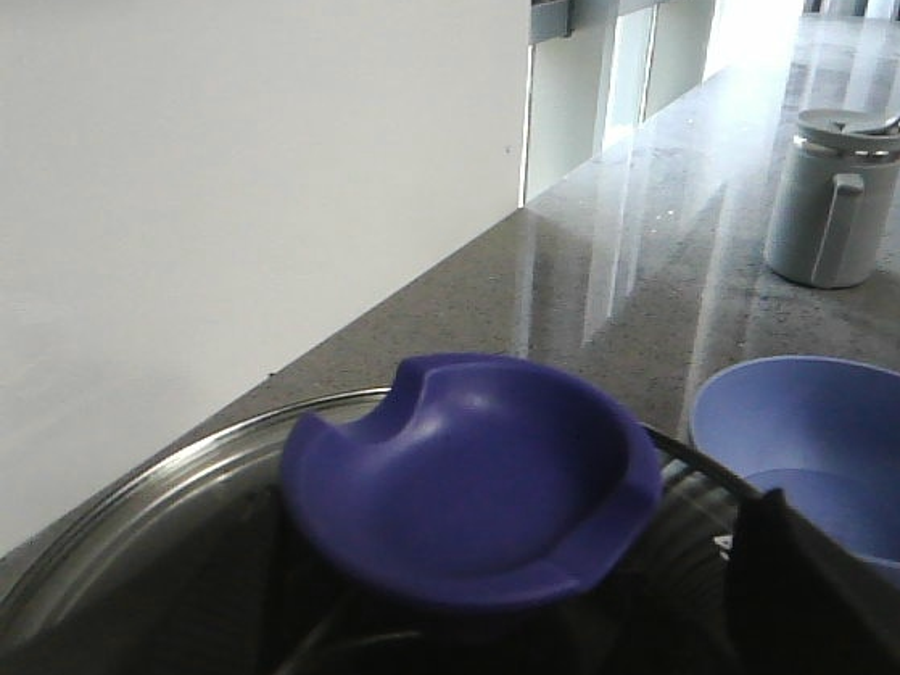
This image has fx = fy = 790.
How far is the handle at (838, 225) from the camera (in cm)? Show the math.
Physical size ~ 9.1 cm
Opposite edges: (824, 286), (850, 174)
Apparent size = sqrt((850 - 824)**2 + (286 - 174)**2) = 115 px
Distance = focal length * physical size / apparent size = 790 * 9.1 / 115 = 62.5 cm
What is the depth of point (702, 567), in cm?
16.9
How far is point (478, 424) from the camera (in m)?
0.141
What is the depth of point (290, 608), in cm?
14.5
